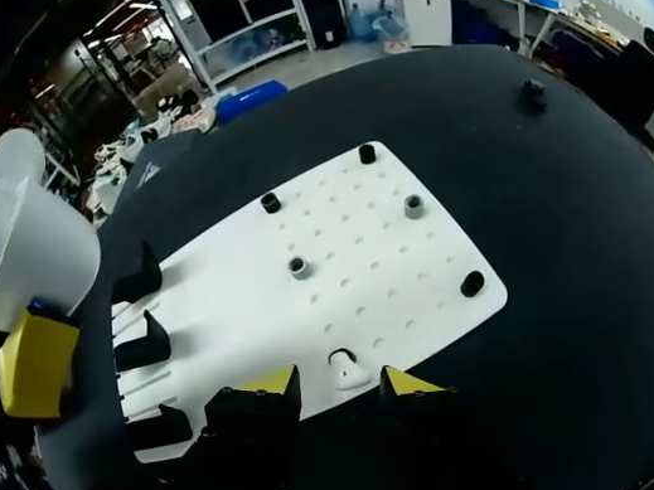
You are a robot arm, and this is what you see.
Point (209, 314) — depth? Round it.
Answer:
It's roughly 17 cm from the lens.
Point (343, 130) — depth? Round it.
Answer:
It's roughly 24 cm from the lens.
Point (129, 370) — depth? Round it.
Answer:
It's roughly 16 cm from the lens.
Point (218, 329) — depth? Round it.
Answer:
It's roughly 16 cm from the lens.
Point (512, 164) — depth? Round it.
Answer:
It's roughly 17 cm from the lens.
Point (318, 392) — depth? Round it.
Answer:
It's roughly 13 cm from the lens.
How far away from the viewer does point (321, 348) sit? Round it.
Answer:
Its depth is about 14 cm.
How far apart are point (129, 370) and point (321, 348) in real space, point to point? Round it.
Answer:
Roughly 18 cm in a straight line.
